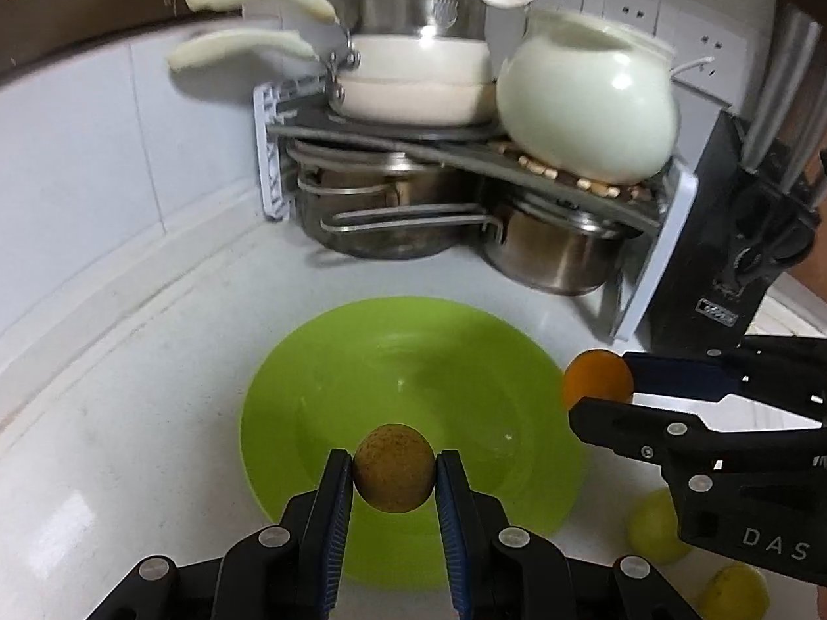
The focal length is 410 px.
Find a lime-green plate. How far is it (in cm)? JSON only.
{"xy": [332, 373], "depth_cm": 28.7}
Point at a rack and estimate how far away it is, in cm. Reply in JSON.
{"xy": [464, 143], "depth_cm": 30.7}
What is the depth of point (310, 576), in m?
0.072
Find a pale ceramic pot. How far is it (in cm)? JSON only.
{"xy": [589, 104], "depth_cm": 21.2}
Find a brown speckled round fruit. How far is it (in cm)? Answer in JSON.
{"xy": [393, 469], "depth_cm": 11.2}
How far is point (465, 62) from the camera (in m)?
0.282
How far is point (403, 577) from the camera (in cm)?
18.1
